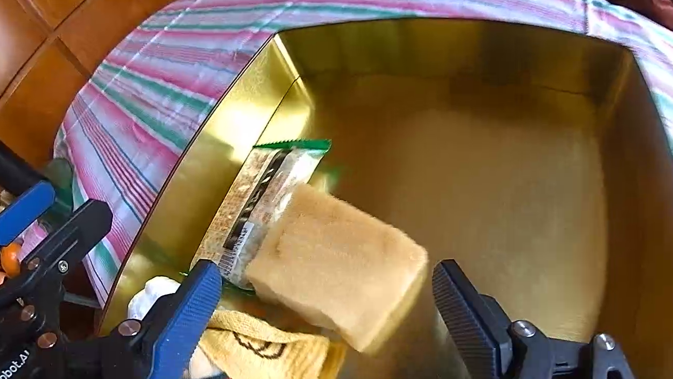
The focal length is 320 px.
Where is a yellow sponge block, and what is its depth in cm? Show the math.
Position in the image: (328, 260)
Opposite edges: (307, 321), (366, 213)
Apparent size = sqrt((366 - 307)**2 + (321 - 213)**2) = 123 px
True size ~ 5.6 cm
Distance from the camera = focal length * true size / apparent size = 320 * 5.6 / 123 = 14.6 cm
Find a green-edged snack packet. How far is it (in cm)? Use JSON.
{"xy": [259, 194], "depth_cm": 18.2}
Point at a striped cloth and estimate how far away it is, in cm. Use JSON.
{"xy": [124, 133], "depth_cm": 34.7}
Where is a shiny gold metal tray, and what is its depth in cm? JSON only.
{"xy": [514, 147], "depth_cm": 17.3}
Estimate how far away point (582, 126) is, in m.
0.16
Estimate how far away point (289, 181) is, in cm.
18.5
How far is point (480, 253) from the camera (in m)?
0.15
